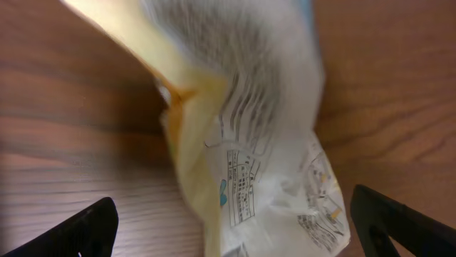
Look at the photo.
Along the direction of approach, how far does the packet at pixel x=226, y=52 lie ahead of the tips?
8.8 centimeters

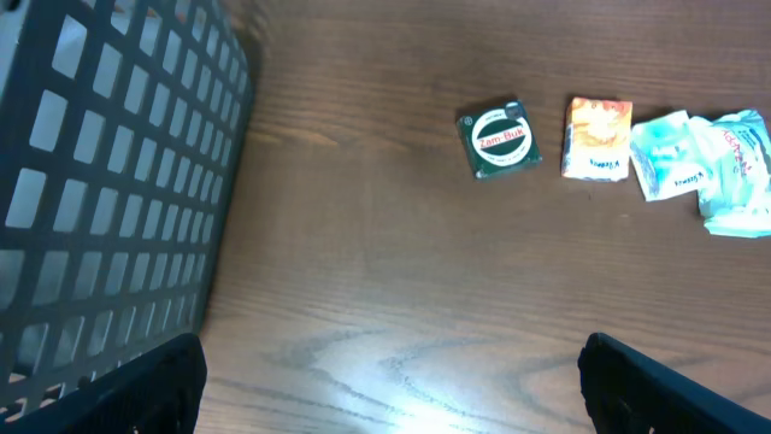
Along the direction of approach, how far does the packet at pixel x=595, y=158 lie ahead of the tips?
27.9 centimeters

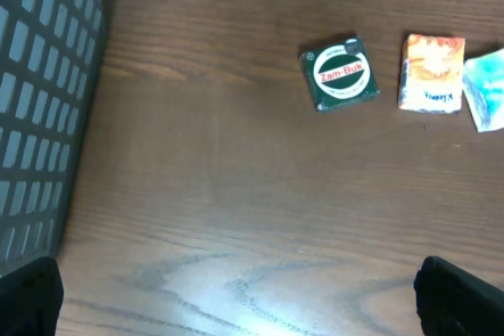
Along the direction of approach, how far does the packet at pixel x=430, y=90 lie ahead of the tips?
27.9 centimeters

